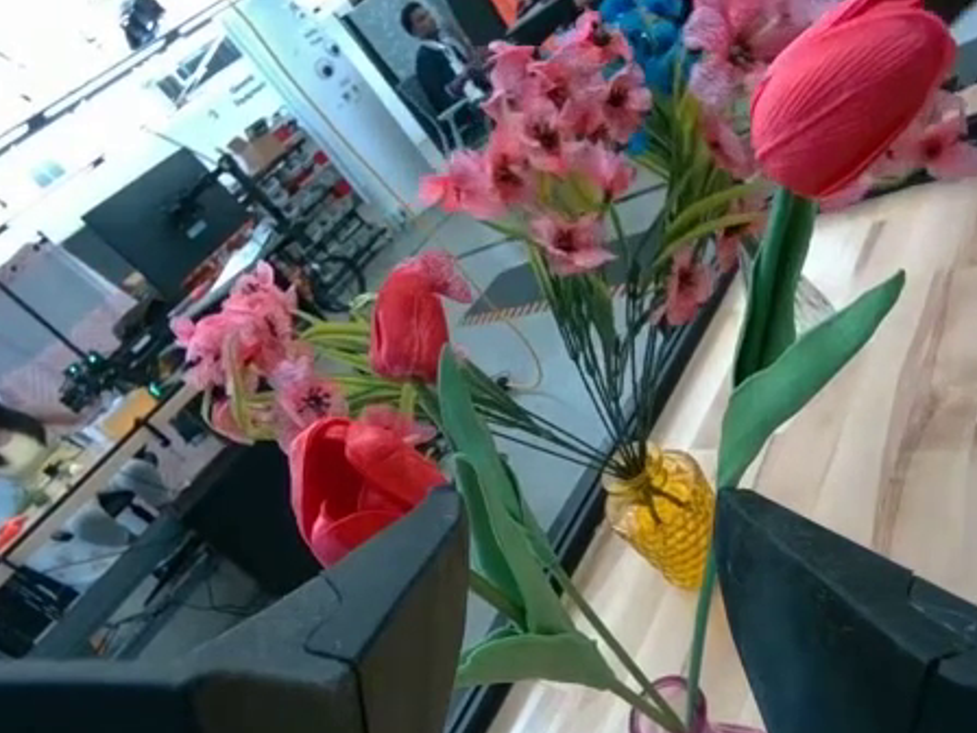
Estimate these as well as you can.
The forward offset of the pink flower at <570, 241> from the gripper's fingertips along the gripper's pointing direction is 192 millimetres.
From the viewpoint of this photo, the red tulip at <365, 476> is 133 millimetres away.
Aligning the TCP with the green leaf at <777, 389> requires a shift to the right.
Projected onto the approach axis, the distance from the fingertips to the green leaf at <777, 389> comes to 80 millimetres.
The TCP must translate sideways to align with the red tulip at <365, 476>, by 41 millimetres left.
